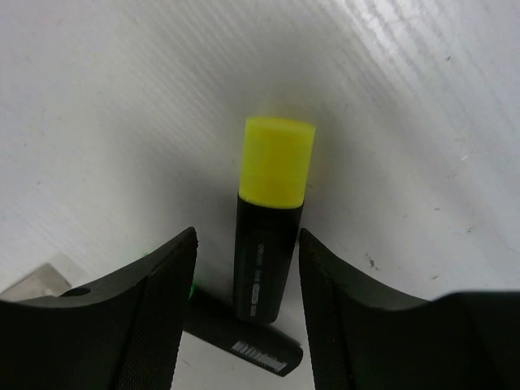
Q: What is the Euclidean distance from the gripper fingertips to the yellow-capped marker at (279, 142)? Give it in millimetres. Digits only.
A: 52
